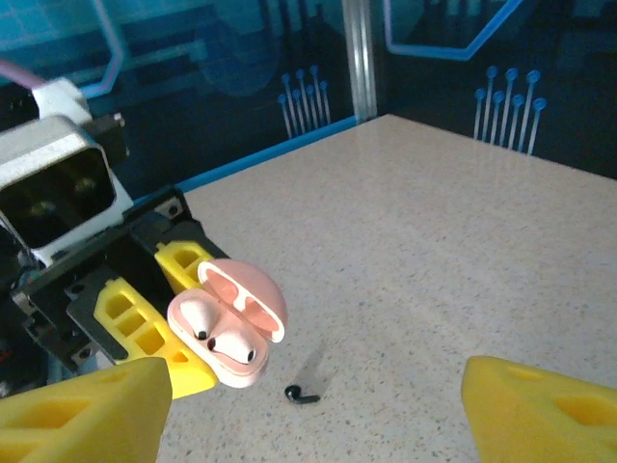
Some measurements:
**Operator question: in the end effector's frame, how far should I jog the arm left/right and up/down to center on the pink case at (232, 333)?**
Left: 0.032 m; down: 0.029 m

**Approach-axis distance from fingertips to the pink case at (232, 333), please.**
Roughly 0.049 m

